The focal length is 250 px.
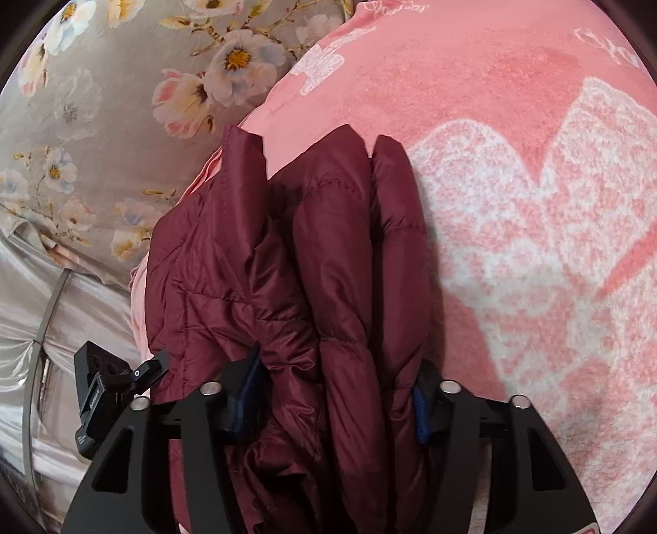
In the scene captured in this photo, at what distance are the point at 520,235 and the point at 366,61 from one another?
318 millimetres

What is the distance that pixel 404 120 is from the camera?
0.159 m

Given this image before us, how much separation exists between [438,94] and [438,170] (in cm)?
8.1

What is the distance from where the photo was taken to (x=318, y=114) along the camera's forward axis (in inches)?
10.89

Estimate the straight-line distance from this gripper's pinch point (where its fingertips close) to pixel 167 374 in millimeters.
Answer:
121

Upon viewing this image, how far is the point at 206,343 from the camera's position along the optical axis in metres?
0.133

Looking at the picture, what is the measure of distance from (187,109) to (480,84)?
2.117ft

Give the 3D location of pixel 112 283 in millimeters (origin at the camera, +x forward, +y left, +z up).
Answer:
(712, 835, -33)

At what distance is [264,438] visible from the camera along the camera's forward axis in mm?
76

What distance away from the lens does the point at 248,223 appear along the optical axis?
0.317 ft

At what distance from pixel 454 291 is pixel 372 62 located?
31.2 centimetres

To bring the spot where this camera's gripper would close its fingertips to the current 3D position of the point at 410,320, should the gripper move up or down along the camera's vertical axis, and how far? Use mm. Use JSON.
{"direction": "up", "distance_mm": 20}

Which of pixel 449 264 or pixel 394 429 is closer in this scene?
pixel 394 429

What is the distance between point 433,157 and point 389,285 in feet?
0.304

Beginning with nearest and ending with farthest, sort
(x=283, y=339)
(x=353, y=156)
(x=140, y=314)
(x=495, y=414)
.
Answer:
(x=495, y=414) < (x=283, y=339) < (x=353, y=156) < (x=140, y=314)

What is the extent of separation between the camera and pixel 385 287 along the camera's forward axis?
95 millimetres

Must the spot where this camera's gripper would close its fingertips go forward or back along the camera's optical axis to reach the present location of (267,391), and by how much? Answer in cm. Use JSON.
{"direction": "back", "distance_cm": 3.6}

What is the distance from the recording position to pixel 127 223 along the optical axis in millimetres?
658

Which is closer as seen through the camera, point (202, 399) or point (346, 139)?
point (202, 399)

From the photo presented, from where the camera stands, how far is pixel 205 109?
490 mm

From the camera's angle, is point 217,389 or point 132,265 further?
point 132,265

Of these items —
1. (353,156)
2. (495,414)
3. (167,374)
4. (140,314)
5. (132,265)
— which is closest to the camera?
(495,414)

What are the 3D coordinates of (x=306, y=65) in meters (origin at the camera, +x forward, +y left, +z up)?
(0.430, 0.052, 0.475)

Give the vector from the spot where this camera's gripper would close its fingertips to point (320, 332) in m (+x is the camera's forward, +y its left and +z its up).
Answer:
(-0.035, 0.005, 0.015)

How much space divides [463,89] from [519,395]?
0.188 m

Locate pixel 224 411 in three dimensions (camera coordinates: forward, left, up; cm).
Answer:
(6.9, 3.4, -4.4)

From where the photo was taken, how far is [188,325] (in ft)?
0.459
